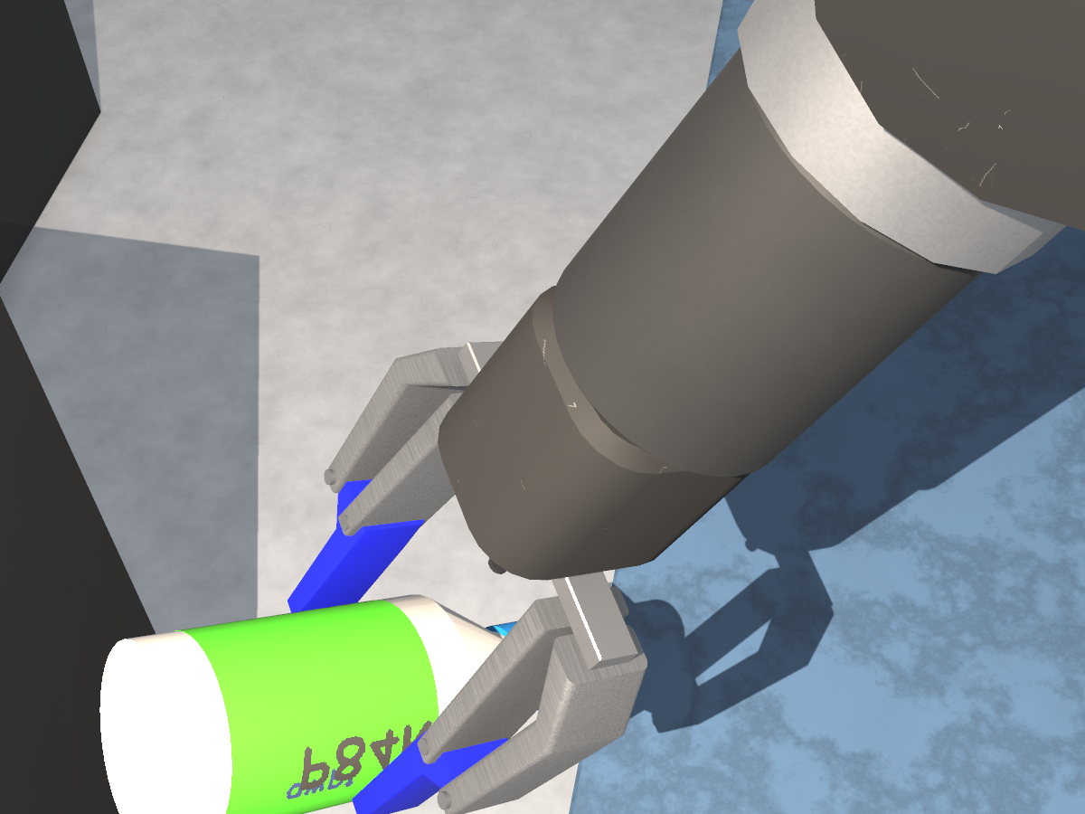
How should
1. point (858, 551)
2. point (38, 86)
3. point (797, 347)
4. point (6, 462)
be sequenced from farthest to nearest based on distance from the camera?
point (38, 86)
point (6, 462)
point (858, 551)
point (797, 347)

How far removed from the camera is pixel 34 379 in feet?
3.148

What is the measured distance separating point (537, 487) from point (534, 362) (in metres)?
0.027

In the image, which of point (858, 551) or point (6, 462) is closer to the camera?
point (858, 551)

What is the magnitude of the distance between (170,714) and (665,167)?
20.4cm

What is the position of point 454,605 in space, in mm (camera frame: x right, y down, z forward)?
(-112, 253, 1818)

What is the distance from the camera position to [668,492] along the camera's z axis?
0.307 meters

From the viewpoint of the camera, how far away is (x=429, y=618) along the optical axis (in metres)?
0.434

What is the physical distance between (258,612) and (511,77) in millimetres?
1103

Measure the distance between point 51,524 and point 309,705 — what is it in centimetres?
67.9

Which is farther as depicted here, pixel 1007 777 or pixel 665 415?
pixel 1007 777

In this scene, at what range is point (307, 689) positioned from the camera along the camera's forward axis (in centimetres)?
39.8

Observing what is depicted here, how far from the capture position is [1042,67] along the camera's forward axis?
0.653ft

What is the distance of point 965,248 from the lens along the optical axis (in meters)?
0.236

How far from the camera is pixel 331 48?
2.531 m

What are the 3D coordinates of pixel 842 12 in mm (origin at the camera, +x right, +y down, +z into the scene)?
(43, -57, 207)

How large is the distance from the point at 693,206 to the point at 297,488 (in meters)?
1.722

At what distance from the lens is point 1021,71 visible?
0.201 meters

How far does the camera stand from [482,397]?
31.8cm

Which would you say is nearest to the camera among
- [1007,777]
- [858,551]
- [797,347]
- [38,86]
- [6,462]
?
[797,347]

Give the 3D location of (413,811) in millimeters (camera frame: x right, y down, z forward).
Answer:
(-149, 467, 1648)

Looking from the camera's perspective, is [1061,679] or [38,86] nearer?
[1061,679]
